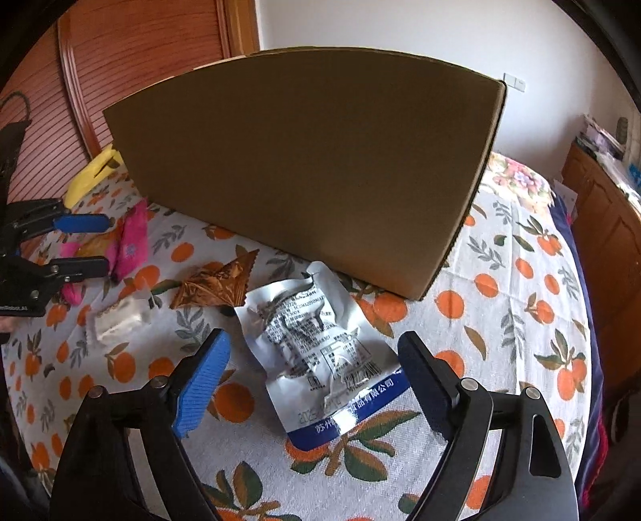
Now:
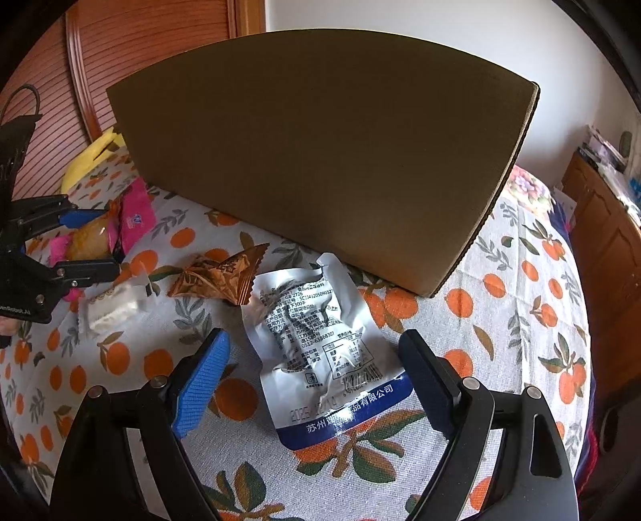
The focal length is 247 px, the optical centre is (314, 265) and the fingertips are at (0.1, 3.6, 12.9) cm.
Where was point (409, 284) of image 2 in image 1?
[397, 288]
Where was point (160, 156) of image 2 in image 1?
[156, 175]
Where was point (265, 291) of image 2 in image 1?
[261, 305]
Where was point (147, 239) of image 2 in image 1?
[149, 255]
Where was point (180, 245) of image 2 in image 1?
[180, 260]
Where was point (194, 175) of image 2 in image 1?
[189, 193]
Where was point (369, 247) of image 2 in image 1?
[355, 255]
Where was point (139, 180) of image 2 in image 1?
[139, 197]
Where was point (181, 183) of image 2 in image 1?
[179, 200]
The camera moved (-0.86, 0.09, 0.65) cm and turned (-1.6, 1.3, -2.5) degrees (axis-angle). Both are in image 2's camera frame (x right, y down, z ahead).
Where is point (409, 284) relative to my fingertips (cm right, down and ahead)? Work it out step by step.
Same point in image 1: (397, 288)
Lens distortion: small
Without the rotation = (397, 288) rotated by (1.6, -1.3, 2.5) degrees = (390, 284)
Parallax in x = 390 - 409 = -19 px
Pixels from centre = 390 - 314 = 76 px
Depth = (focal length * move right - pixels from centre * move ahead) / parallax = (247 * (-0.86) - 76 * 0.65) / (-19) = (-212.42 - 49.4) / (-19) = -261.82 / (-19) = 13.8 cm
Right of the camera ~ 5.6 cm
Down from the camera ~ 1.1 cm
From the fingertips = (right, down, depth) - fingertips = (5.6, 1.1, 13.8) - (0.1, 3.6, 12.9) = (5.5, -2.5, 0.9) cm
Is that point where the fingertips would close? no
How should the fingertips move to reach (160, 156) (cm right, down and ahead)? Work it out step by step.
Same point in image 1: (156, 175)
Lens distortion: too large to triangulate
Depth by eye ~ 15.8 cm
Right of the camera ~ -12.6 cm
Down from the camera ~ -8.9 cm
From the fingertips = (right, down, depth) - fingertips = (-12.6, -8.9, 15.8) - (0.1, 3.6, 12.9) = (-12.7, -12.5, 2.9) cm
Is that point where the fingertips would close? no
